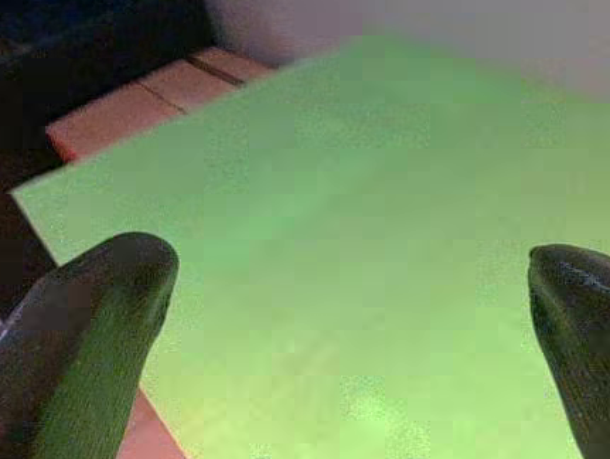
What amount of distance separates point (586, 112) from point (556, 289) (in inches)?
19.03

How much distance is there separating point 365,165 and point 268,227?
0.350ft

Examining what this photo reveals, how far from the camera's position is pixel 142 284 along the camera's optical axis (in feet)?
0.28

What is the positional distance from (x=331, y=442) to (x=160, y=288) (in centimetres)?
24.9

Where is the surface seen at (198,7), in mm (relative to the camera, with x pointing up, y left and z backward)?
(349, 168, -898)

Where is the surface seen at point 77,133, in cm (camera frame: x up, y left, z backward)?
(13.2, 31.8, -79.3)

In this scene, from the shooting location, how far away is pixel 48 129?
2.685 feet

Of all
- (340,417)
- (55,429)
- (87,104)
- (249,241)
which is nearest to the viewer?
(55,429)

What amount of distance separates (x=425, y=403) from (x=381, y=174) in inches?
8.28

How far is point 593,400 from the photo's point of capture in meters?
0.08

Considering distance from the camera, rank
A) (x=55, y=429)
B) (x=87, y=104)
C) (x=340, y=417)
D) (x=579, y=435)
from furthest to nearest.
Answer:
(x=87, y=104) > (x=340, y=417) > (x=579, y=435) > (x=55, y=429)

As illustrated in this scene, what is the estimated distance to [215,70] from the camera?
34.02 inches

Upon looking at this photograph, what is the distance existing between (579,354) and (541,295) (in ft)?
0.05

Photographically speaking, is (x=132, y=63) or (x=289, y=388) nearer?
(x=289, y=388)

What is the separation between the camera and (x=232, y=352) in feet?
1.20

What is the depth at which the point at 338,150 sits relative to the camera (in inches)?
20.22

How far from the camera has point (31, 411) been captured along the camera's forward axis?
0.06 metres

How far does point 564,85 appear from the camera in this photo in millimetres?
536

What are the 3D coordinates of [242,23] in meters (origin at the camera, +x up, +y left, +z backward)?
(0.316, 0.096, -0.876)

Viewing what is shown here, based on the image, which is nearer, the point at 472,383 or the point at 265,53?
the point at 472,383

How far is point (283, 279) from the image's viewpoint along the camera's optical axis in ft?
1.33

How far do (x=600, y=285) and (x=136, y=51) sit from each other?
88.0 cm
